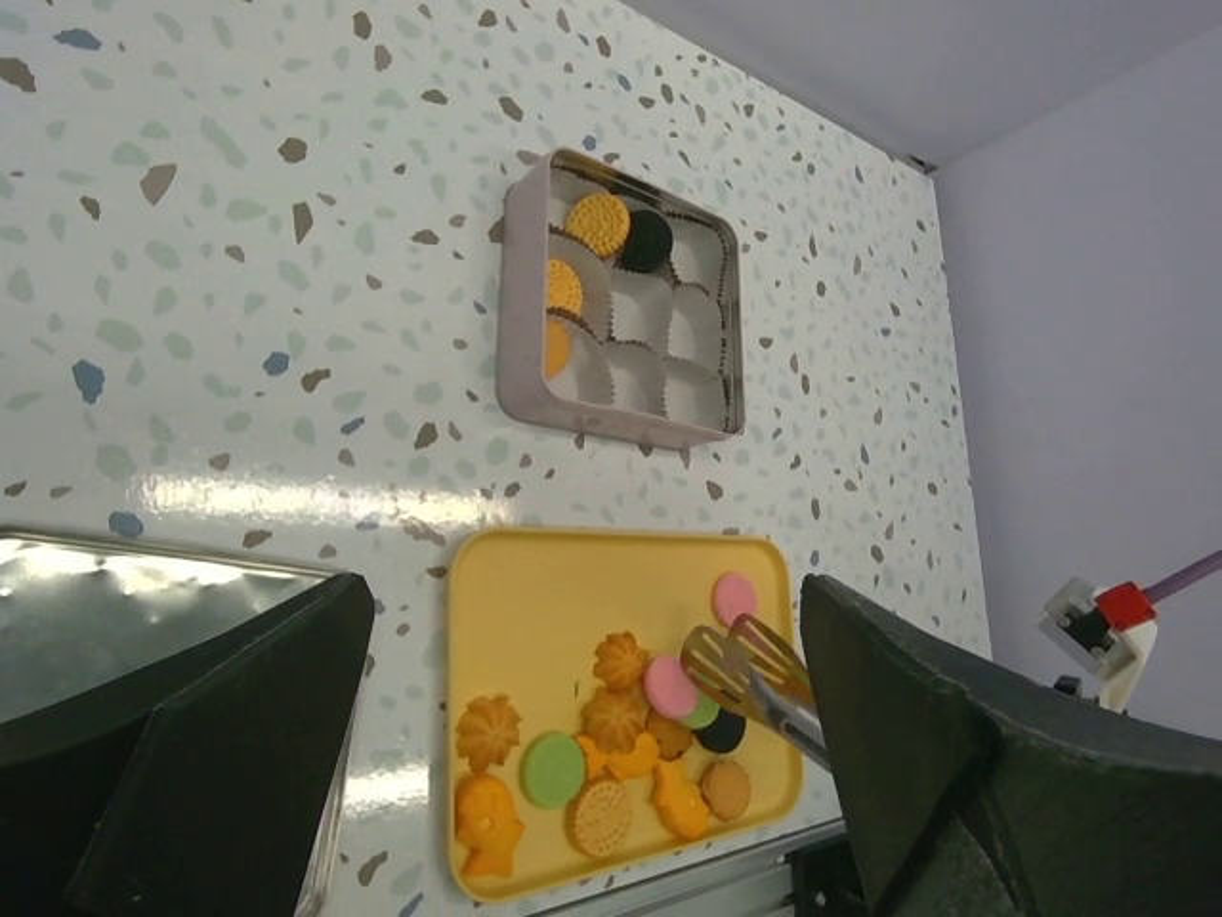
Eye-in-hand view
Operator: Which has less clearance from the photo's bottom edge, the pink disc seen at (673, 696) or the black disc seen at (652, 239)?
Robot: The pink disc.
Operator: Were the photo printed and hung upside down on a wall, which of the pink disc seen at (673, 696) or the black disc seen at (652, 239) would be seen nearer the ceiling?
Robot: The pink disc.
